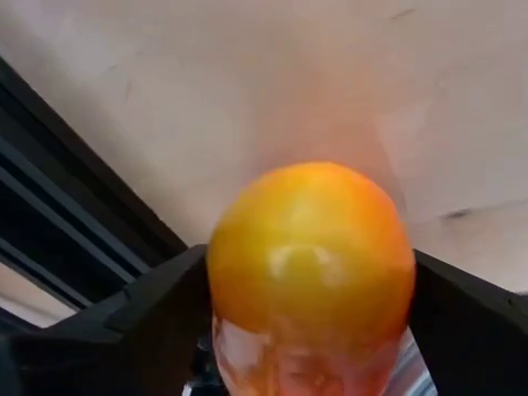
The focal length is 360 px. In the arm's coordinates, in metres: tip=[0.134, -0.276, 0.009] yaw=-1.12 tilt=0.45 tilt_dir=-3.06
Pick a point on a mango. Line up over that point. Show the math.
Mango: pixel (308, 253)
Spot straight below the gripper: (310, 262)
Offset right in the image ≈ 0.000 m
Offset up in the image ≈ 0.025 m
Image right, in the arm's axes = (cos(yaw), sin(yaw)) = (cos(-1.12), sin(-1.12)) = (0.436, -0.900)
Image up, in the arm's axes = (-sin(yaw), cos(yaw)) = (0.900, 0.436)
Move = offset right × image right + offset up × image up = 0.000 × (0.436, -0.900) + 0.025 × (0.900, 0.436) = (0.023, 0.011) m
Target = tip + move = (0.134, -0.276) + (0.023, 0.011) = (0.157, -0.265) m
Distance to move = √(0.023² + 0.011²) = 0.025 m
Lined up before the move (within 0.02 m)? 0.025 ≥ 0.02, so no
